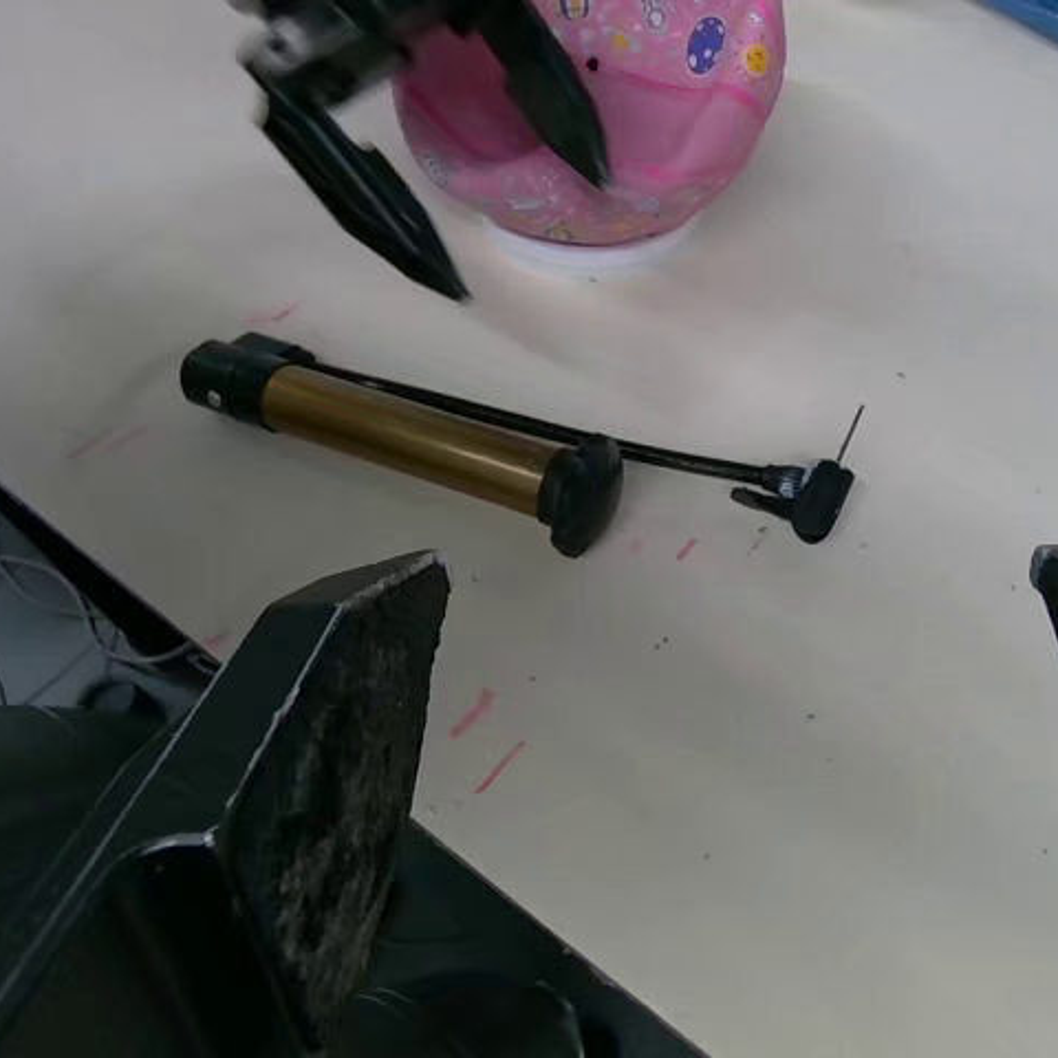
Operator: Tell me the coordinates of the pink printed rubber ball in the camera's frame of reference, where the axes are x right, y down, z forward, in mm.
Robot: (8, -175, 336)
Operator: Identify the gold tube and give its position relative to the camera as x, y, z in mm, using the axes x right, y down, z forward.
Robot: (-64, -22, 307)
